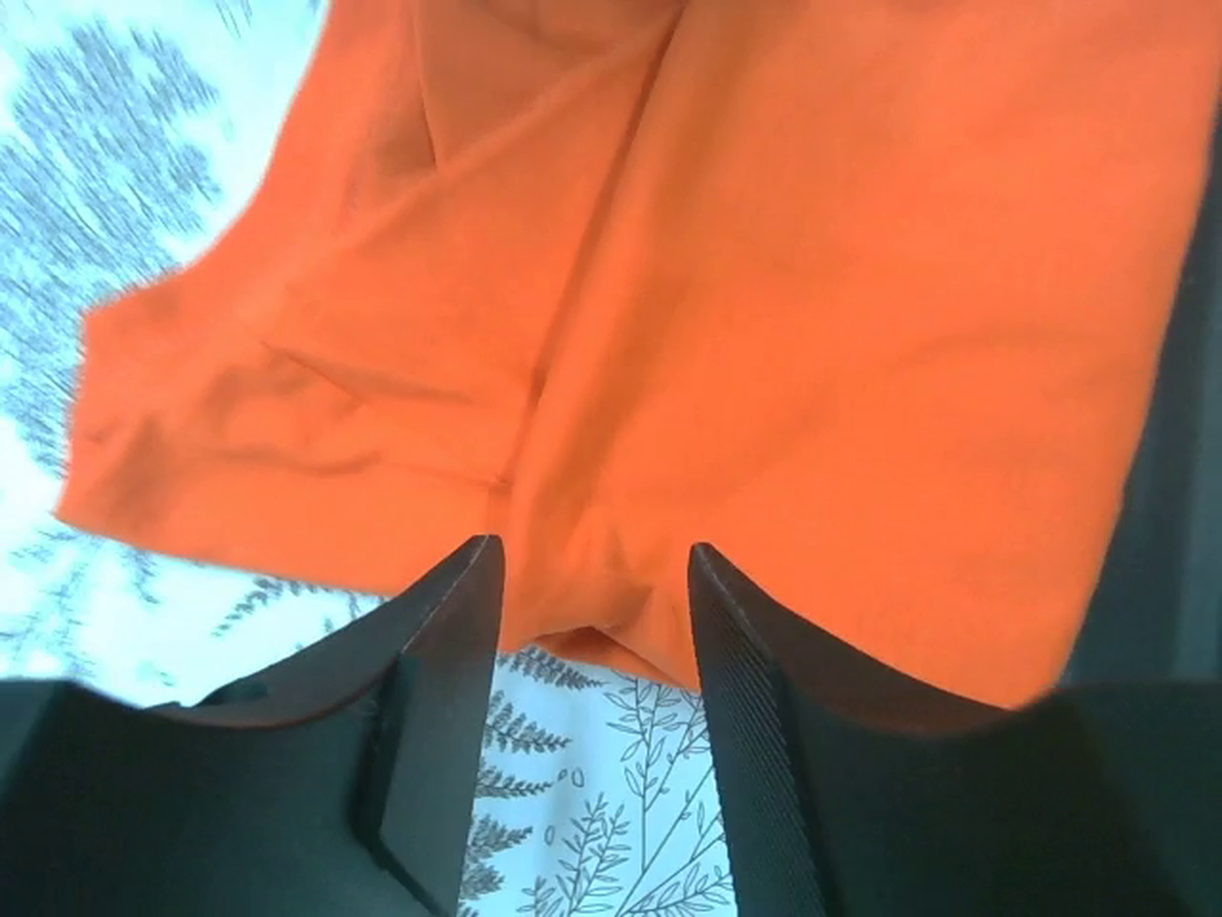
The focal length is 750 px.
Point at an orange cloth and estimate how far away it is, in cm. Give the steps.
Location: (795, 285)
Opposite edges: (130, 293), (1155, 355)
Size in the image = sqrt((1155 - 130)**2 + (355 - 293)**2) = 1027 px
True size ~ 26.0 cm
Depth = focal length * true size / size in the image = 750 * 26.0 / 1027 = 19.0 cm
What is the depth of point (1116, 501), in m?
0.190
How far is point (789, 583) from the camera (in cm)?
18.7
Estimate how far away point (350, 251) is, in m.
0.188
